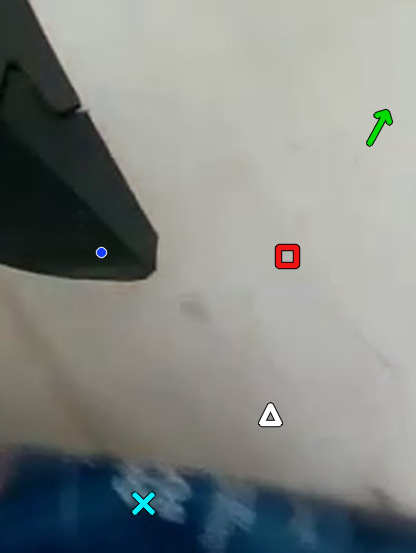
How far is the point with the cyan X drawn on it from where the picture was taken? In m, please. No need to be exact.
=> 0.11 m
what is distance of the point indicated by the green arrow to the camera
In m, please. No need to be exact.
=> 0.15 m
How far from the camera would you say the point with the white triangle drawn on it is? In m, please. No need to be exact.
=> 0.14 m
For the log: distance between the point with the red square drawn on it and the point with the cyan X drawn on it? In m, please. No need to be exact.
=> 0.06 m
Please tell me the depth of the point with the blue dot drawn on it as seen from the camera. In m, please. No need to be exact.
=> 0.09 m
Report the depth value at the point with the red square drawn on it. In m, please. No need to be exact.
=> 0.15 m
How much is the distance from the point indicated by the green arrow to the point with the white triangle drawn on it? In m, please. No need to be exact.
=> 0.07 m
